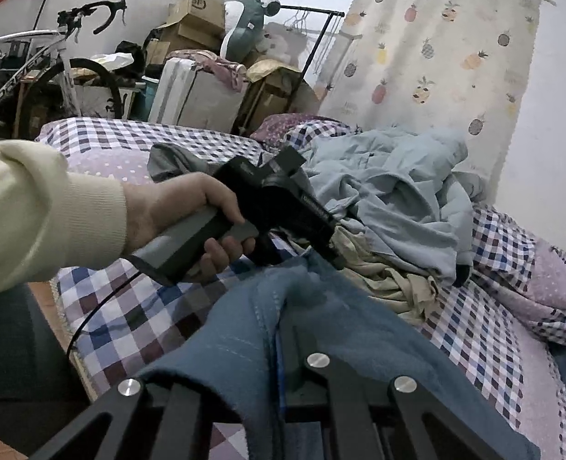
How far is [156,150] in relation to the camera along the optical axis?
473mm

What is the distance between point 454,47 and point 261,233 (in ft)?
5.23

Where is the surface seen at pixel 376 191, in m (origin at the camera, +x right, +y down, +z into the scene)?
(0.223, -0.091, 0.643)

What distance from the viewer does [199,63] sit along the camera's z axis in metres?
1.15

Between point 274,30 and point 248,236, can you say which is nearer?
point 248,236

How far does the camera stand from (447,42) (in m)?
1.10

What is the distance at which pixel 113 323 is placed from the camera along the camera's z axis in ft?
0.82

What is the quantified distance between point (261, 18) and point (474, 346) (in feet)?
6.28

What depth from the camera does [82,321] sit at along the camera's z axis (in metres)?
0.24

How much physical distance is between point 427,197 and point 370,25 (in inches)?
56.23

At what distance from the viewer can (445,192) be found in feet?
2.23

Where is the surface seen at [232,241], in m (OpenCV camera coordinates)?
(-0.045, 0.011, 0.250)

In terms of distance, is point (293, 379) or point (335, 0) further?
point (335, 0)

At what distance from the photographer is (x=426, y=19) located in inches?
44.58

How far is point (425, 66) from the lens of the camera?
47.76 inches

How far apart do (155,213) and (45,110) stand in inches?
57.40

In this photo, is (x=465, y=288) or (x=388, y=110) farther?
(x=388, y=110)

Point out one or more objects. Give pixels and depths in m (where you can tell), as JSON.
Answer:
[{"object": "checked bed", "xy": [123, 313], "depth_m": 0.259}, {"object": "blue garment", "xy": [378, 339]}]
